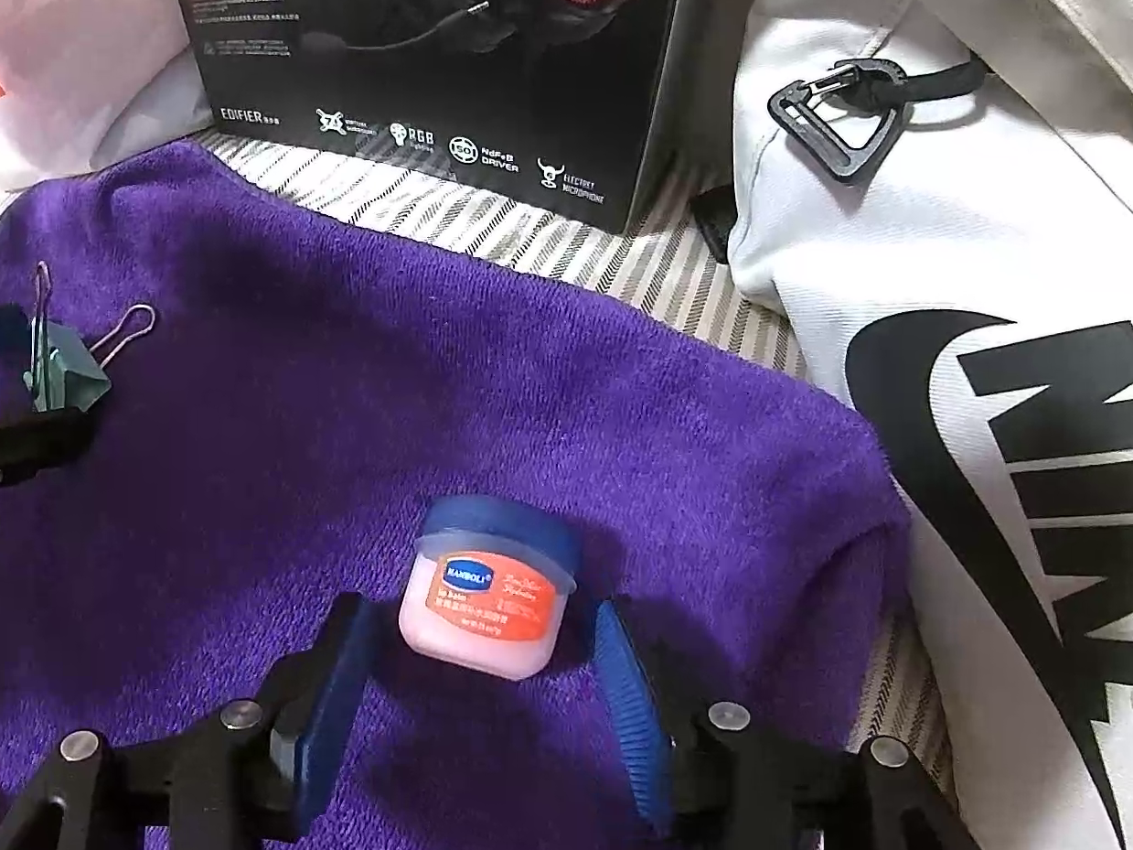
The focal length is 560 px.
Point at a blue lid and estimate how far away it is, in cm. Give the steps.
Pixel: (464, 512)
Edge pixels: (430, 508), (580, 549)
Size in the image = √((580 - 430)² + (549 - 508)²) = 156 px
True size ≈ 3.3 cm
Depth = focal length × true size / size in the image = 560 × 3.3 / 156 = 11.8 cm
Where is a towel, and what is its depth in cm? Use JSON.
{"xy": [327, 376], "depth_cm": 15.2}
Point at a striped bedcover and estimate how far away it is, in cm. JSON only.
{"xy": [663, 269], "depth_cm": 18.3}
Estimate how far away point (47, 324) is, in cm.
14.1
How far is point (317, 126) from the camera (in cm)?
20.2
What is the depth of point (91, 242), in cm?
16.1
